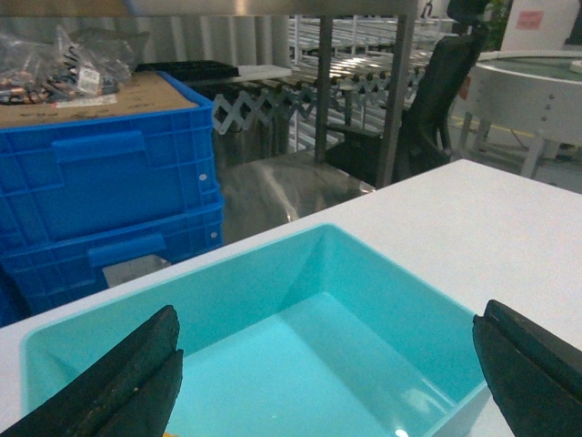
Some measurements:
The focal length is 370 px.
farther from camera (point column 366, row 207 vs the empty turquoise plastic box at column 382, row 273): Point column 366, row 207
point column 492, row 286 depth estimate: 19.8in
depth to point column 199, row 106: 21.6in
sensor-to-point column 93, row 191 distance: 19.4in
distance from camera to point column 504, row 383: 3.6in
